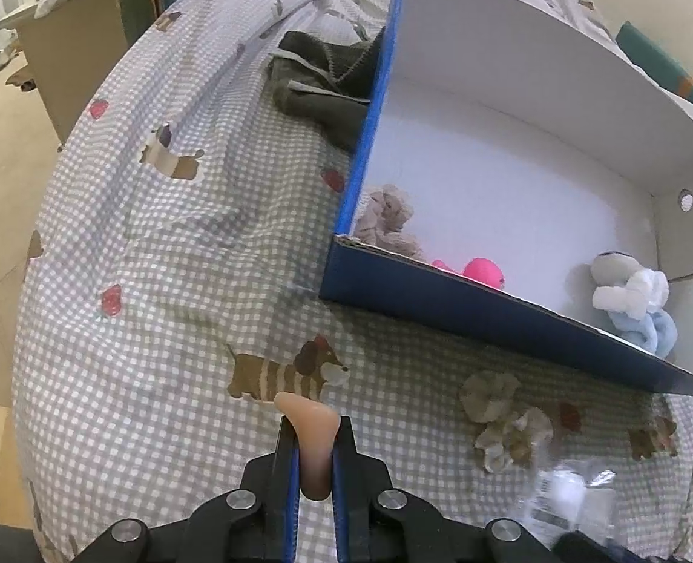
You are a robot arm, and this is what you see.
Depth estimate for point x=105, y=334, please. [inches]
7.6
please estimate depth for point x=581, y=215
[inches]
11.4
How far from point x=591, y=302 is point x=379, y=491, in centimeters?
27.8
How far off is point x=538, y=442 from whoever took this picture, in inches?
7.5
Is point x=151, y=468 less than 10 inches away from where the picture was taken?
Yes.
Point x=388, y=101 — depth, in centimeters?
29.5
